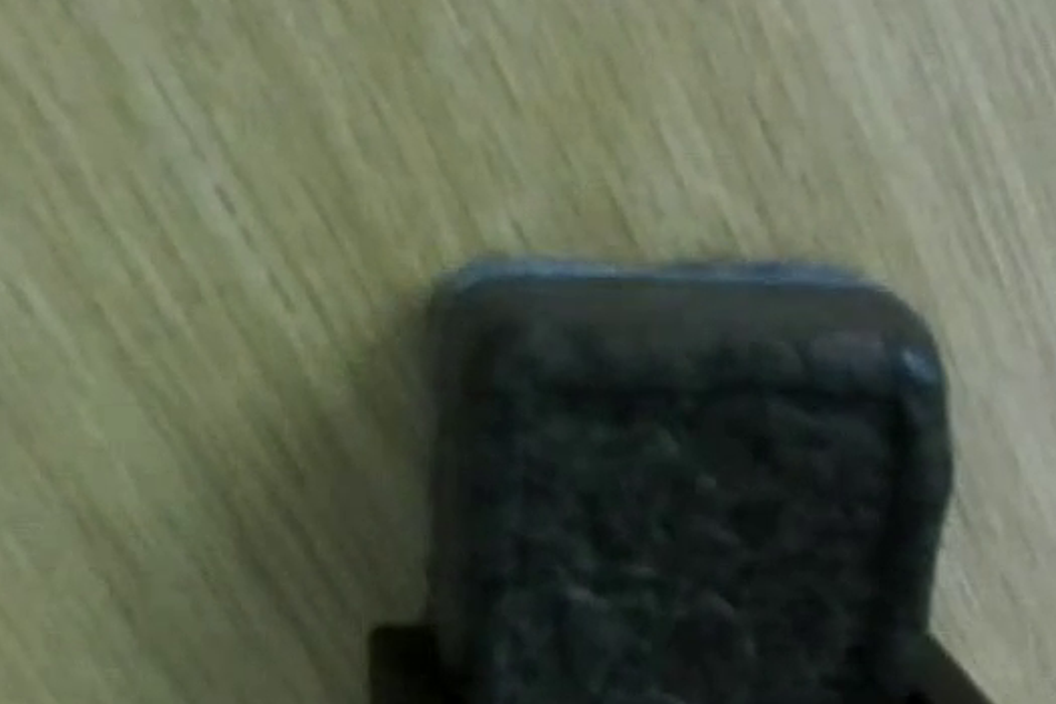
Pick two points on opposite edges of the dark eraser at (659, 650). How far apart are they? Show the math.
Real size ≈ 4.7 cm
Endpoints: (439, 650), (920, 650)
Size in pixels = 920 - 439 = 481 px
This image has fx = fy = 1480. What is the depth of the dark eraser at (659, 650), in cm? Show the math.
Distance = focal length * real size / size in pixels = 1480 * 4.7 / 481 = 14.5 cm
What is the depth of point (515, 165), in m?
0.16
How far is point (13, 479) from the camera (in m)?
0.17
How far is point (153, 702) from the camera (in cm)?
18.0
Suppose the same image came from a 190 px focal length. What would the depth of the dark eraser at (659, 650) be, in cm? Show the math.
Distance = focal length * real size / size in pixels = 190 * 4.7 / 481 = 1.9 cm
